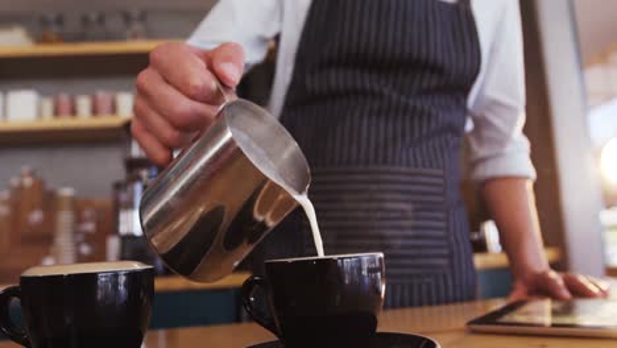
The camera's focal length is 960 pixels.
Q1. What depth would a depth sensor at the camera report for the stainless steel milk pitcher?
a) 0.607 m
b) 1.191 m
A1. a

